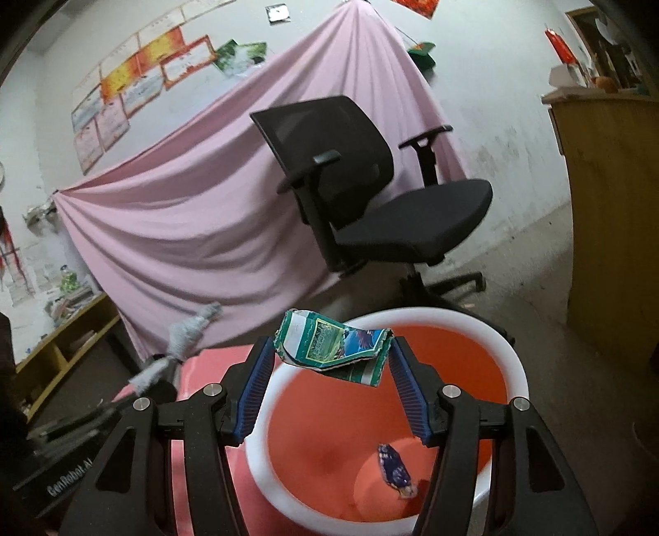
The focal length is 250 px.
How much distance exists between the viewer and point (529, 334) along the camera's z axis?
656mm

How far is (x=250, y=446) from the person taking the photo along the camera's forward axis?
194 millimetres

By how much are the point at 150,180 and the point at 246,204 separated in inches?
18.45

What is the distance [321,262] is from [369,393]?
29.38 inches

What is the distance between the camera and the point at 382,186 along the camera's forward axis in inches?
36.53

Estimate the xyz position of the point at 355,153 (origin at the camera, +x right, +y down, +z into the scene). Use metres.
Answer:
(0.101, -0.430, 0.825)

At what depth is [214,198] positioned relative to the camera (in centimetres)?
92.3

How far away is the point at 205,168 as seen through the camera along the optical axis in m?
0.877

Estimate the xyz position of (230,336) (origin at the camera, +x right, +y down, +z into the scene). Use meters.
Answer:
(-0.433, 0.272, 1.050)

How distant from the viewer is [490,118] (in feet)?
3.140

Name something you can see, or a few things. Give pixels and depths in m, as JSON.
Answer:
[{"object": "purple wrapper", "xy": [392, 469], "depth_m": 0.335}]

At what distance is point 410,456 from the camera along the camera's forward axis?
349 millimetres

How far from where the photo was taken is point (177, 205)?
2.991 feet

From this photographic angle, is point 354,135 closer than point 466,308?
Yes

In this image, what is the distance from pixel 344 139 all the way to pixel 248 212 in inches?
17.81

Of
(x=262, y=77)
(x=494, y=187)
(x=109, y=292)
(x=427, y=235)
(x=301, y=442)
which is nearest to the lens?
(x=301, y=442)

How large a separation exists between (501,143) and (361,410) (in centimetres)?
145.8

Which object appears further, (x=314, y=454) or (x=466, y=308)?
(x=466, y=308)
